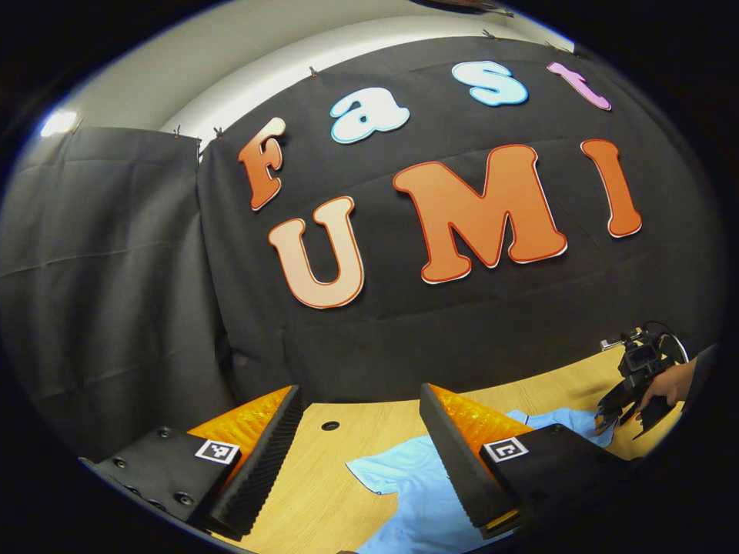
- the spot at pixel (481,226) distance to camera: 0.524 m
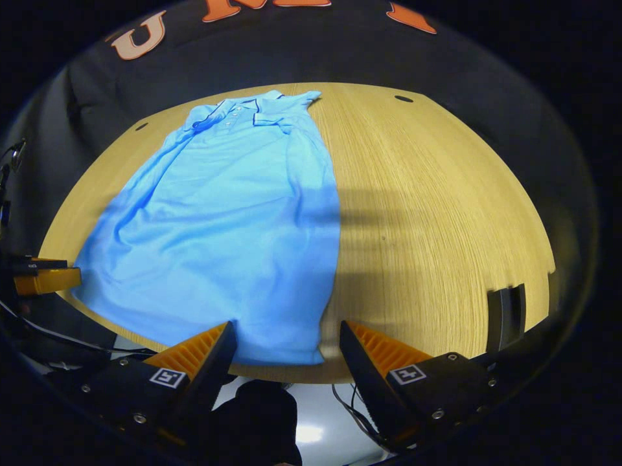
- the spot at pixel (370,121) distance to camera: 0.304 m
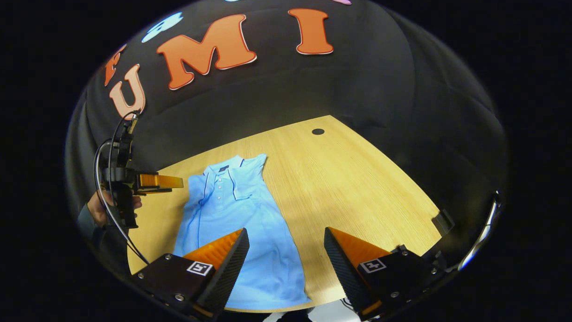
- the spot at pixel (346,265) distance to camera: 0.070 m
